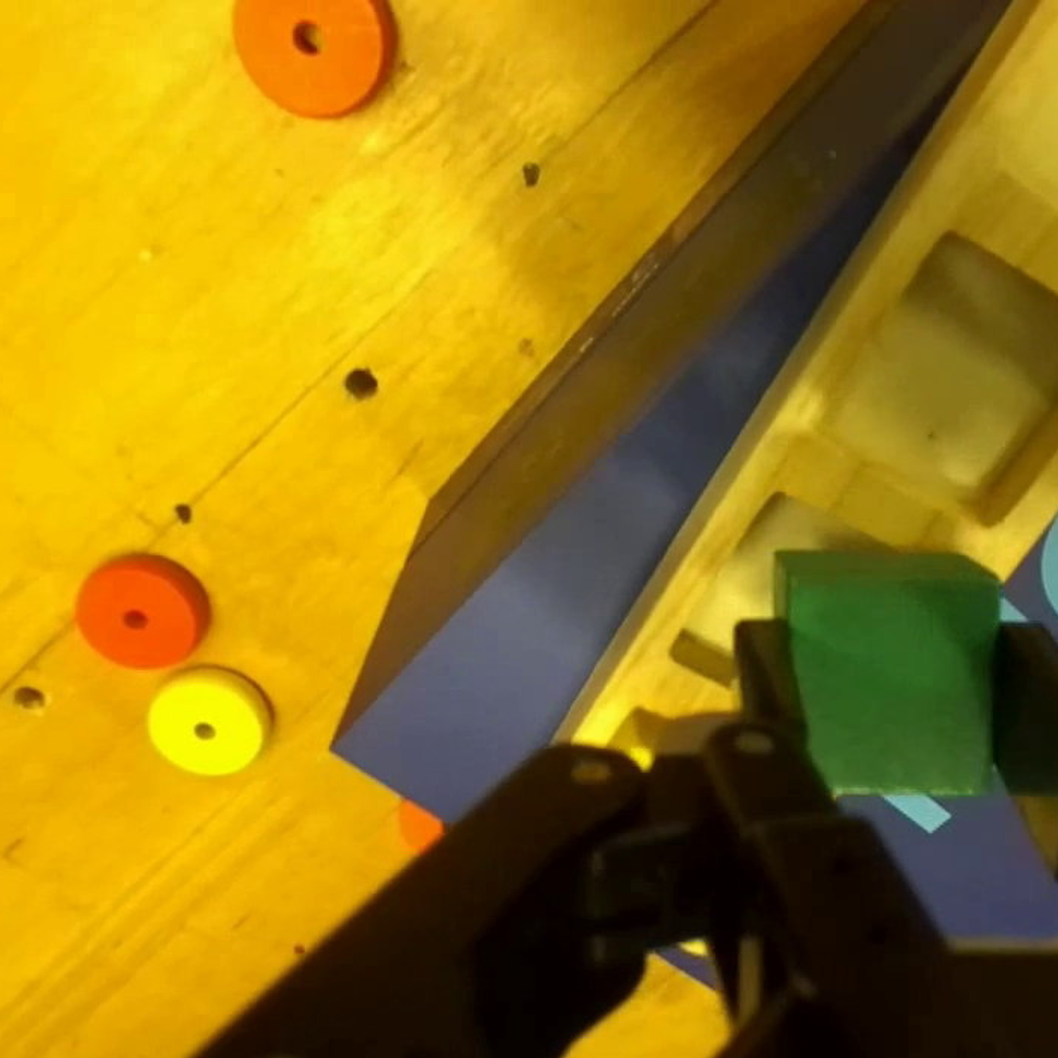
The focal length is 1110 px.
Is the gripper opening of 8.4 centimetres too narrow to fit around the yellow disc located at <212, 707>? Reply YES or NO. NO
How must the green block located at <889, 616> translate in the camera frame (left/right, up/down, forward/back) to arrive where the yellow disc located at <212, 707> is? left: 18.4 centimetres / down: 4.1 centimetres / forward: 19.2 centimetres
